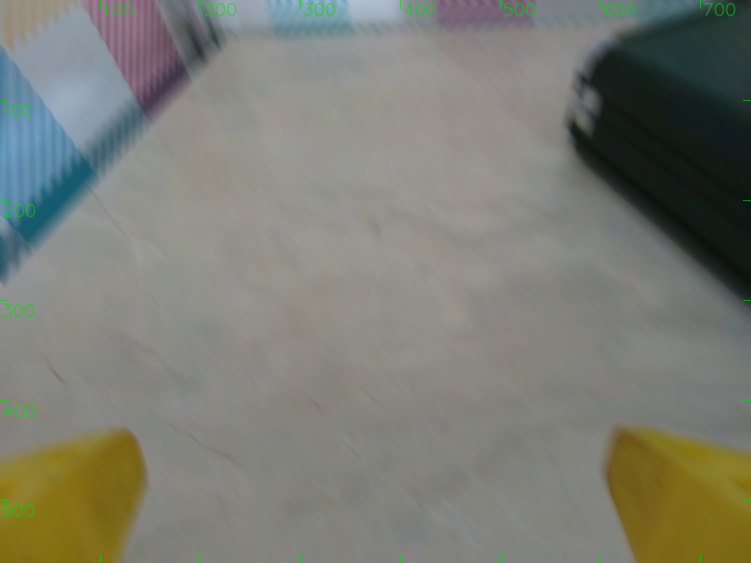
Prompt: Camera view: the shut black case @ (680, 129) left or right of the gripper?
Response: Right.

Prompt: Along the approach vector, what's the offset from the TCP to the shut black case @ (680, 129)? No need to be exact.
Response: 14 centimetres.

